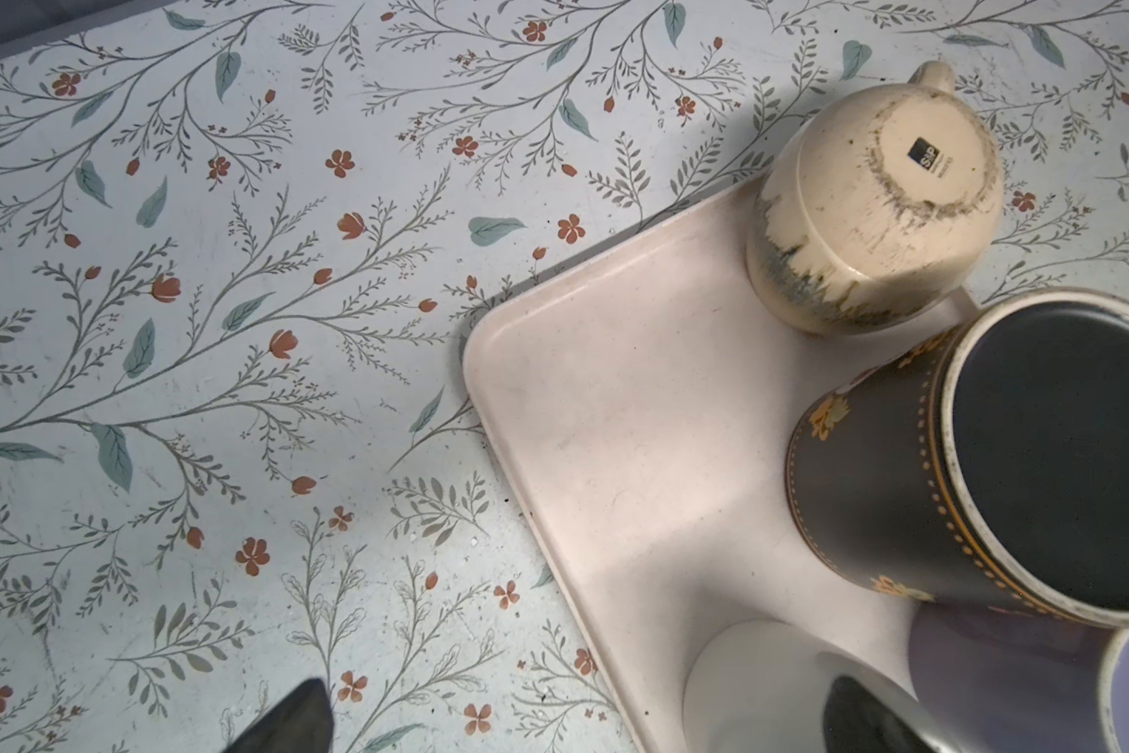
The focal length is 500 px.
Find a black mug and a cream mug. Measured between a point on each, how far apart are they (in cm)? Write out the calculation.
Black mug: pixel (1088, 456), depth ≈ 15.7 cm
Cream mug: pixel (872, 203), depth ≈ 20.1 cm
Gap in the image plane ≈ 10.2 cm
Depth gap = 20.1 - 15.7 = 4.4 cm
Total distance = √(gap in the image plane² + depth gap²) = √(10.2² + 4.4²) = 11.1 cm
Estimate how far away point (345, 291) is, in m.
0.281
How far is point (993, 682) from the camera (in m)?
0.207
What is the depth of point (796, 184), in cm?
21.9
